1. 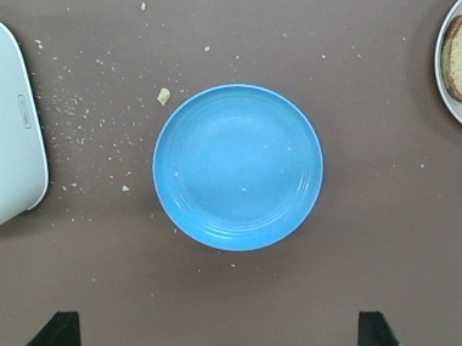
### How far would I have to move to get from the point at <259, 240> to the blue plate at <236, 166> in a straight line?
About 93 mm

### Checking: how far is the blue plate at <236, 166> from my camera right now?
About 569 mm

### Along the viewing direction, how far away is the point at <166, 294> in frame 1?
About 608 mm

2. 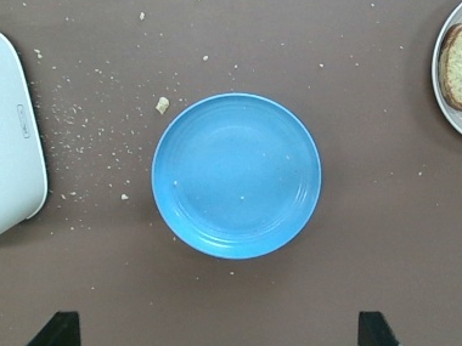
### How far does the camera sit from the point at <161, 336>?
About 618 mm

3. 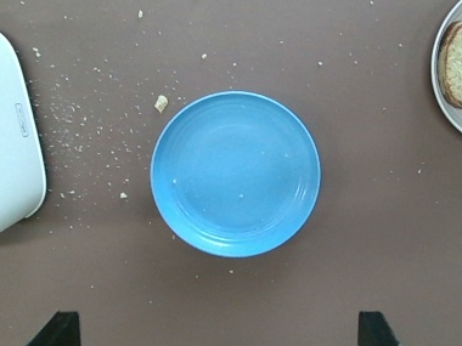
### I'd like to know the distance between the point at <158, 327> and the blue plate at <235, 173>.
About 224 mm

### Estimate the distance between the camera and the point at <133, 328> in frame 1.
About 618 mm

